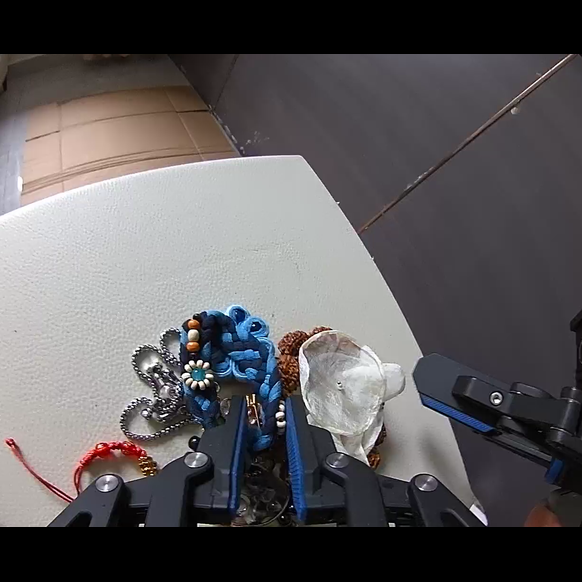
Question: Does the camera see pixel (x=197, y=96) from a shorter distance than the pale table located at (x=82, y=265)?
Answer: no

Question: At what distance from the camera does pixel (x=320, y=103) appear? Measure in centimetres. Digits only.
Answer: 60.6

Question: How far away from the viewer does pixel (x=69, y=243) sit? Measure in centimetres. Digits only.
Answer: 12.8

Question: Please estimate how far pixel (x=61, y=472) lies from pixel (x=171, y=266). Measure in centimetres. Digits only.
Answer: 12.3

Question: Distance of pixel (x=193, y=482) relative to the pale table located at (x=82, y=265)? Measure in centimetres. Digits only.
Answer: 12.7

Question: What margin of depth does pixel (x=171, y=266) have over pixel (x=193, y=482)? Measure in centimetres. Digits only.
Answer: 9.0

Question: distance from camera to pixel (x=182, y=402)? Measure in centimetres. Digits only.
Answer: 12.1

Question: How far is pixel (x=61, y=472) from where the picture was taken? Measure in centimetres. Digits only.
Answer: 8.1

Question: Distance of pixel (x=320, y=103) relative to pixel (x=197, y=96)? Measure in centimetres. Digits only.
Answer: 67.3

